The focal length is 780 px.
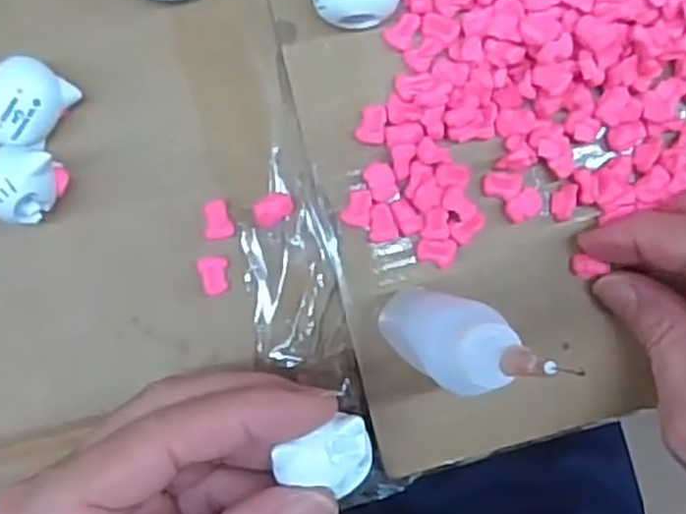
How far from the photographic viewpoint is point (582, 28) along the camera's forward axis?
236 mm

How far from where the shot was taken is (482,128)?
0.789 ft

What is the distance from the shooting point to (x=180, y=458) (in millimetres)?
185

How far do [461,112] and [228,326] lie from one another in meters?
0.097

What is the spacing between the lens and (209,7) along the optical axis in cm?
24.3

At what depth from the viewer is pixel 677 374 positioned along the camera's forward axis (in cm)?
21.9

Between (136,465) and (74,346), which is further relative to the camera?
(74,346)

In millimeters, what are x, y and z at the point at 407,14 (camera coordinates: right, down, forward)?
(20, -73, 241)

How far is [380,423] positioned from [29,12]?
0.539 ft

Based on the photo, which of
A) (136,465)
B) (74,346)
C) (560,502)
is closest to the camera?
(136,465)

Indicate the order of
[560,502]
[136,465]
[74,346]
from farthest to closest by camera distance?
1. [560,502]
2. [74,346]
3. [136,465]

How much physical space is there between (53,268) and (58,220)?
0.048ft

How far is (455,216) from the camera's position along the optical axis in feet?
0.784

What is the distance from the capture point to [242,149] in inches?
9.53

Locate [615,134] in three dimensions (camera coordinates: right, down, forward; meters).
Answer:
(0.088, -0.039, 0.249)

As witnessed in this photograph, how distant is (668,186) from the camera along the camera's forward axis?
24.5 cm

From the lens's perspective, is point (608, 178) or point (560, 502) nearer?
point (608, 178)

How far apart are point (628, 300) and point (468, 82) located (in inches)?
3.26

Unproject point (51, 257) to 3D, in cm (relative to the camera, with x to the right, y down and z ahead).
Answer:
(-8.8, 0.1, 23.6)

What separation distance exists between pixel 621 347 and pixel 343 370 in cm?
9.1

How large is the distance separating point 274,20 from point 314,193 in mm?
54

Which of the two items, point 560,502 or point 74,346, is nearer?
point 74,346

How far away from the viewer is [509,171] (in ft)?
0.794
